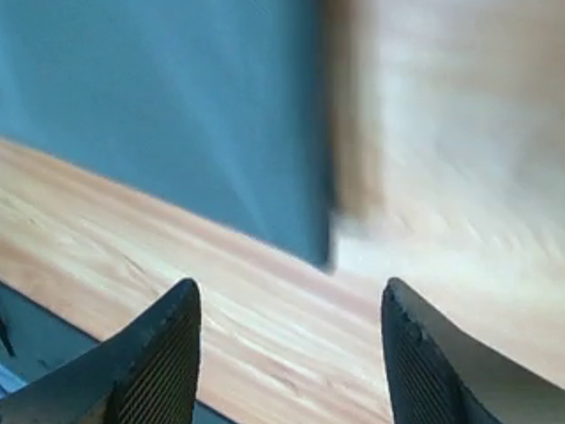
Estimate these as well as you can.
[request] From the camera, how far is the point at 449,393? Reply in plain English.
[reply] From the lens, the point at 449,393 is about 3.4 inches away.
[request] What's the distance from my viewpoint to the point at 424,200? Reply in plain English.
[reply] From where the picture was taken, the point at 424,200 is about 7.0 inches away.
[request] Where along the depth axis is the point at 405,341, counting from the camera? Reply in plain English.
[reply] As far as I can tell, the point at 405,341 is 4.8 inches from the camera.
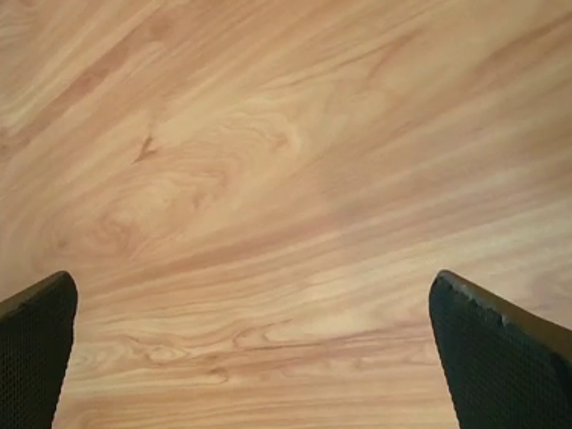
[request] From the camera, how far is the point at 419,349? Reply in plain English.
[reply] From the lens, the point at 419,349 is about 10.5 inches away.
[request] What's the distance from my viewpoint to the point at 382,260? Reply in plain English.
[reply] From where the picture was taken, the point at 382,260 is about 10.7 inches away.
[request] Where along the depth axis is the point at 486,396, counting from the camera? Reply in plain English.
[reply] As far as I can tell, the point at 486,396 is 4.7 inches from the camera.
